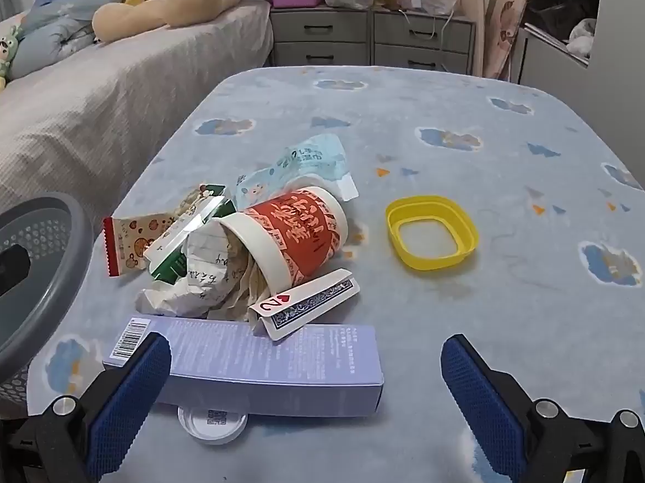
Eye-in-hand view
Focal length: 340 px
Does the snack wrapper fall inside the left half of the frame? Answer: yes
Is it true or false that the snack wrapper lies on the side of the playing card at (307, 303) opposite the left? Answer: false
